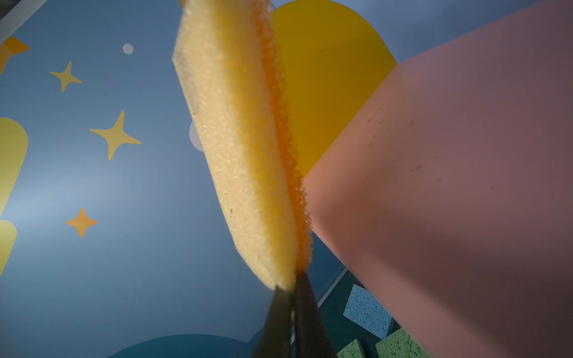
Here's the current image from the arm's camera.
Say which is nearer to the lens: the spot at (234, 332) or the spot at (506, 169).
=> The spot at (506, 169) is closer to the camera.
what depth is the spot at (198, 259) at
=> Roughly 0.561 meters.
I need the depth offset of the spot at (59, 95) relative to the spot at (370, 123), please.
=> Around 0.264 meters, I think.
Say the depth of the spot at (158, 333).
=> Somewhere near 0.563 meters.
